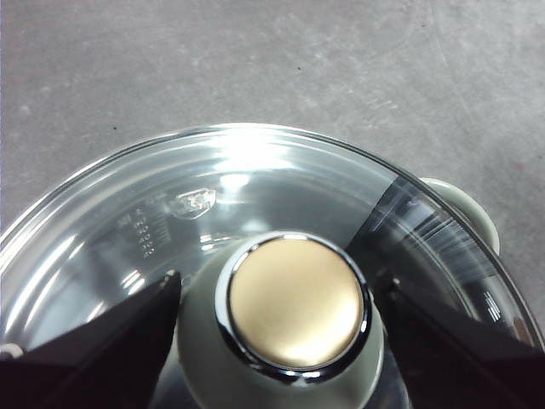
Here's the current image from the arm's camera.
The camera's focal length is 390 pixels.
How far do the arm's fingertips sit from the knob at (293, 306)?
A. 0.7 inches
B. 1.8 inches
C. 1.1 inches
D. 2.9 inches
C
